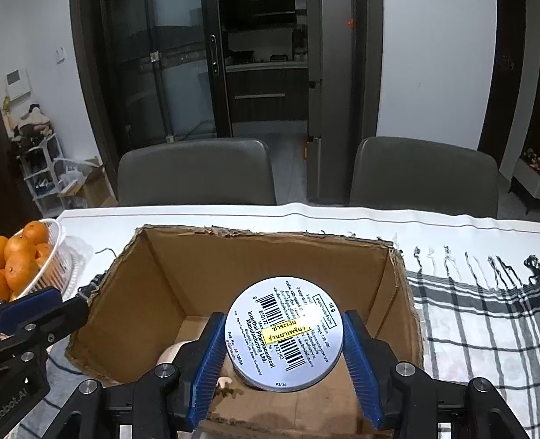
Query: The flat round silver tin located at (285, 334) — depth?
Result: Approx. 9.9 centimetres
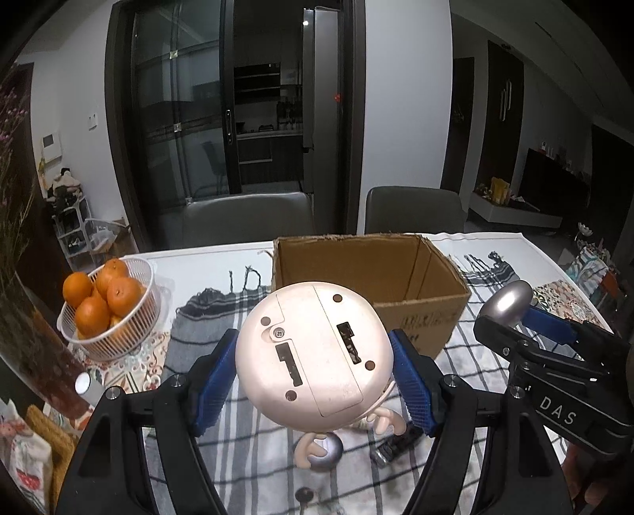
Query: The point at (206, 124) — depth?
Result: Approx. 114.2 centimetres
